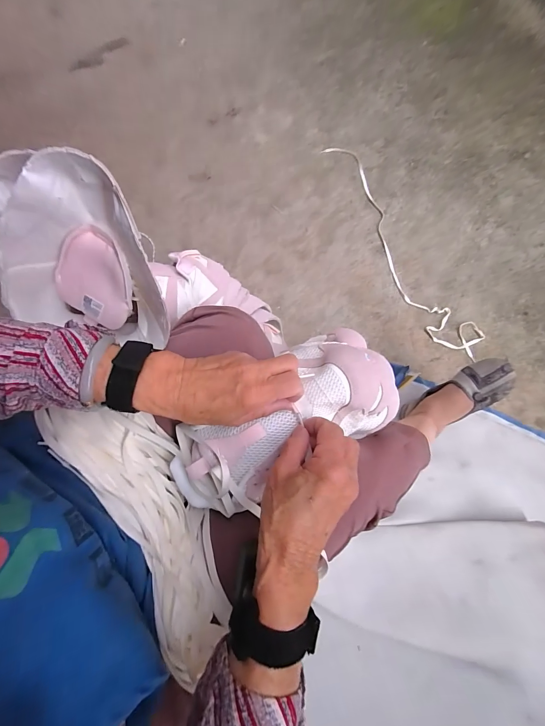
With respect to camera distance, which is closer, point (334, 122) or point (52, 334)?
point (52, 334)

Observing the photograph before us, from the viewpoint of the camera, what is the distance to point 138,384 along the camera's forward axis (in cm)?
25.1

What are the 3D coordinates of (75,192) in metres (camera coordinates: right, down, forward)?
(-0.169, -0.146, 0.264)

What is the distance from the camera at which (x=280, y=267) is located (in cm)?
80.6

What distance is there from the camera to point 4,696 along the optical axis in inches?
6.56

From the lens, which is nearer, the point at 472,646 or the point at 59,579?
the point at 59,579

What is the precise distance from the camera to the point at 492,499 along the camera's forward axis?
65.7 centimetres

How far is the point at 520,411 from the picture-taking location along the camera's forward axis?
0.726 meters

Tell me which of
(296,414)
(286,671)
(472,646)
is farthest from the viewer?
(472,646)

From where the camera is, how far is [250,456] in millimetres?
305

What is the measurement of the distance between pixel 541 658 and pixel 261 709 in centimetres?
78.2

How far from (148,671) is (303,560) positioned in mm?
133

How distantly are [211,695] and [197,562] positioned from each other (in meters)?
0.111

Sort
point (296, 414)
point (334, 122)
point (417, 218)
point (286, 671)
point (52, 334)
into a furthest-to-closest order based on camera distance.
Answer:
point (334, 122) > point (417, 218) > point (296, 414) > point (52, 334) > point (286, 671)

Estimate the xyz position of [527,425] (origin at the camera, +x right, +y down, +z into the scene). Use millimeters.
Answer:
(587, 144, 707)

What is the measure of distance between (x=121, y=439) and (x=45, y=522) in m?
0.116

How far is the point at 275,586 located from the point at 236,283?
0.493m

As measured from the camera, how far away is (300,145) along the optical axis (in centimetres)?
88.3

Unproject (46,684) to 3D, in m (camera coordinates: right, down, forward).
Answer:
(-0.134, 0.191, 0.183)

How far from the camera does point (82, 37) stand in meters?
1.066

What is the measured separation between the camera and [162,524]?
32.1cm

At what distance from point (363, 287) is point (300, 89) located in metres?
0.683
